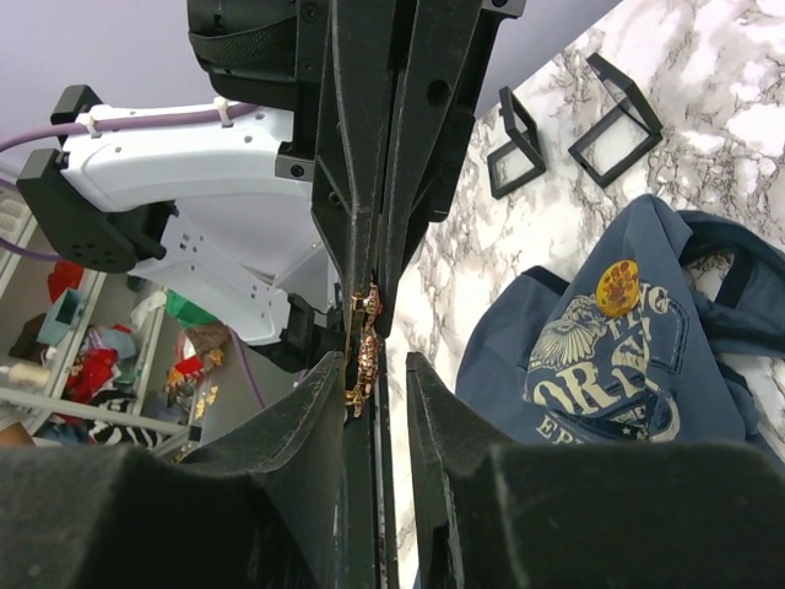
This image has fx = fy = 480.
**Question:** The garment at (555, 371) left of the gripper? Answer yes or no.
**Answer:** No.

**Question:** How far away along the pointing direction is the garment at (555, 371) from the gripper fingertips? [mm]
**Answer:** Close to 115 millimetres.

